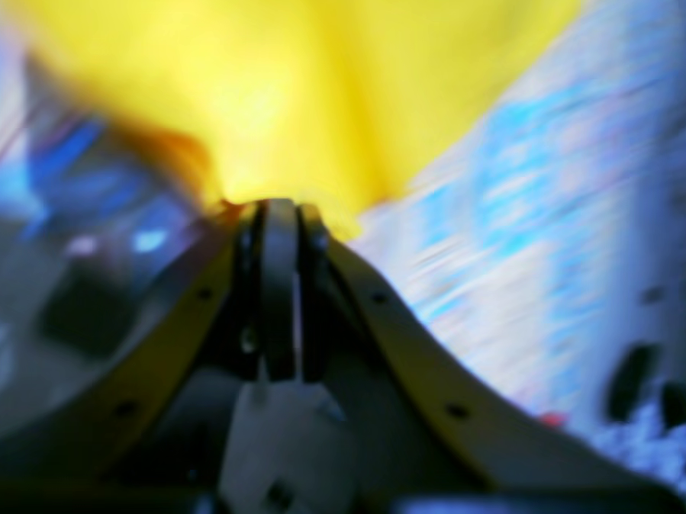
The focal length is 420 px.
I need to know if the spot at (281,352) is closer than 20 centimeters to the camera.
Yes

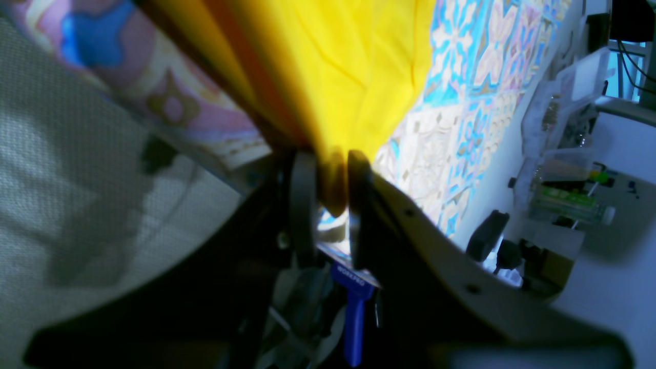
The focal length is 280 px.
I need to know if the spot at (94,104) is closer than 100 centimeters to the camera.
Yes

